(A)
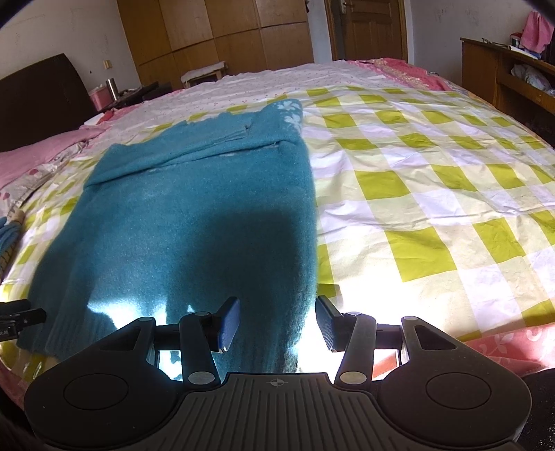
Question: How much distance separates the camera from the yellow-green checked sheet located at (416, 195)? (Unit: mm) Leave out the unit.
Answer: 263

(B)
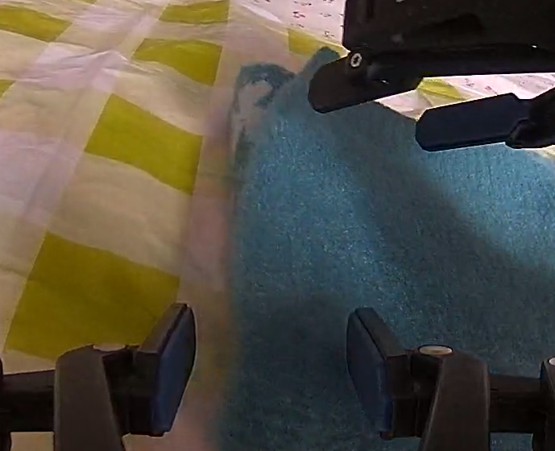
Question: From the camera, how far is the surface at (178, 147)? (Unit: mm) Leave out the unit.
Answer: 304

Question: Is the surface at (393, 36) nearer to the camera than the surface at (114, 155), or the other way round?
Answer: surface at (393, 36)

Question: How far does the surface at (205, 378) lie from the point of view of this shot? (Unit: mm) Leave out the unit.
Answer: 201

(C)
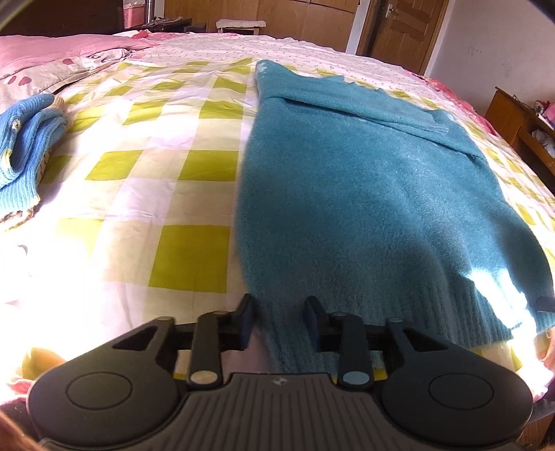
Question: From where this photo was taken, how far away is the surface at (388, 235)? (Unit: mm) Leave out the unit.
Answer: 203

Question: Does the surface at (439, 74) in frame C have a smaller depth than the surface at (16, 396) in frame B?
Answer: No

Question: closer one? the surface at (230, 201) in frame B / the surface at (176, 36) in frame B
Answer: surface at (230, 201) in frame B

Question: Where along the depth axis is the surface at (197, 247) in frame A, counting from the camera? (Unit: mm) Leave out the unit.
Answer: 253

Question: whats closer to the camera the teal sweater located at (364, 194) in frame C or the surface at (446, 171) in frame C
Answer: teal sweater located at (364, 194) in frame C

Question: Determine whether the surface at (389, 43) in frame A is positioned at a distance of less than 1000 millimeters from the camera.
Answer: No

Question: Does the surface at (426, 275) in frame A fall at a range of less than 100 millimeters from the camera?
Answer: No

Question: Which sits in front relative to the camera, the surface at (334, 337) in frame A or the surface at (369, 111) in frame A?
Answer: surface at (334, 337) in frame A

